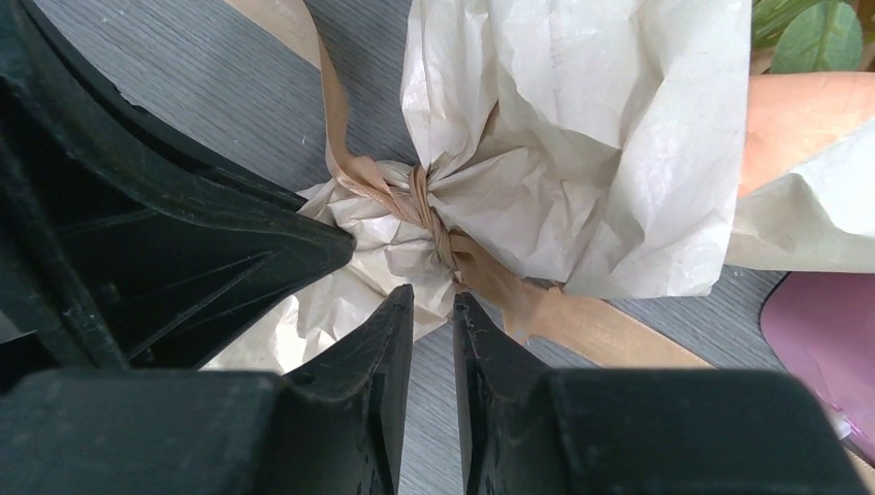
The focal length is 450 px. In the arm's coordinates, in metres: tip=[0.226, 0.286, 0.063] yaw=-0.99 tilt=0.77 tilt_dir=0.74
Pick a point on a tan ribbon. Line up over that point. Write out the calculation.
Tan ribbon: pixel (581, 322)
Where the gripper would land: (436, 291)
Offset right in the image ≈ 0.058 m
Offset up in the image ≈ -0.021 m
Image right, in the arm's axes = (cos(yaw), sin(yaw)) = (cos(-0.99), sin(-0.99)) = (0.549, -0.836)
Image up, in the arm's axes = (-sin(yaw), cos(yaw)) = (0.836, 0.549)
Move = offset right × image right + offset up × image up = 0.058 × (0.549, -0.836) + (-0.021) × (0.836, 0.549) = (0.014, -0.060) m
Target = tip + move = (0.226, 0.286) + (0.014, -0.060) = (0.240, 0.226) m
Distance to move = √(0.014² + (-0.060)²) = 0.062 m
Lined up before the move (within 0.02 m)? 0.062 ≥ 0.02, so no
